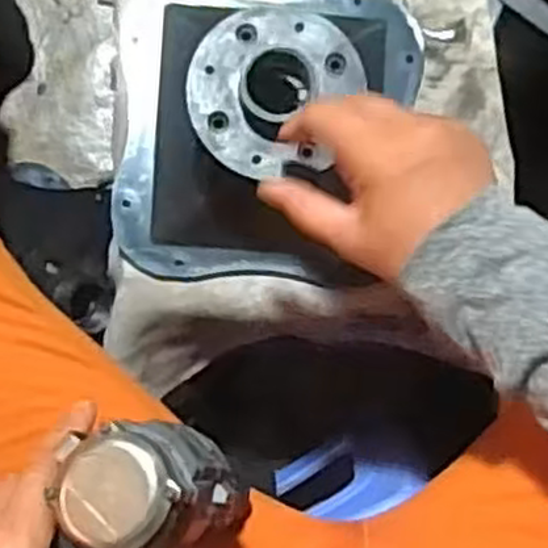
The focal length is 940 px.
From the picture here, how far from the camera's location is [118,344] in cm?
59.0

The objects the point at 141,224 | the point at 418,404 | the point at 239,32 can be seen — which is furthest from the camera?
the point at 418,404

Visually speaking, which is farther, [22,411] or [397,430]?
[397,430]

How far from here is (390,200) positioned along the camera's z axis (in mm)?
430

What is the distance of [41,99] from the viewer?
33.33 inches

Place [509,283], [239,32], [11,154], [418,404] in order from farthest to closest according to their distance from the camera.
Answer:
[11,154], [418,404], [239,32], [509,283]

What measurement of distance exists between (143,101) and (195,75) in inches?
2.95

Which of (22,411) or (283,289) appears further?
(283,289)

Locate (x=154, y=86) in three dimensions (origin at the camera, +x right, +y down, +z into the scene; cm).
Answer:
(-7.2, -11.3, 57.8)

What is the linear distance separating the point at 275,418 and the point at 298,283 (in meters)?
0.266

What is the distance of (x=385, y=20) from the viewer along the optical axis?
0.589 m

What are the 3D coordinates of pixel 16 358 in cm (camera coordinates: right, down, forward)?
(-12.6, 4.1, 46.0)

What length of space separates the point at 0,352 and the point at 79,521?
115mm

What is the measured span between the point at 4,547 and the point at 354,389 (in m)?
0.421

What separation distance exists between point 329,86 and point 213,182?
0.104 m

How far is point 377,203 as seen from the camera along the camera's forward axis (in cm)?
43.2

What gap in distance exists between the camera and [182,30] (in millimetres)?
580

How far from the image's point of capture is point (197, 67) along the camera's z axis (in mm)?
518

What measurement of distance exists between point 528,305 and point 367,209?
0.281ft

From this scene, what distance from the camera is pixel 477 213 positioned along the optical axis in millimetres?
429

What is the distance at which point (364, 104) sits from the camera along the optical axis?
44.2 centimetres

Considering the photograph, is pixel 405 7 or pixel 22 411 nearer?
pixel 22 411

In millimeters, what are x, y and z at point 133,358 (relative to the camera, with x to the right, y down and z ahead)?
(-89, 53, 591)
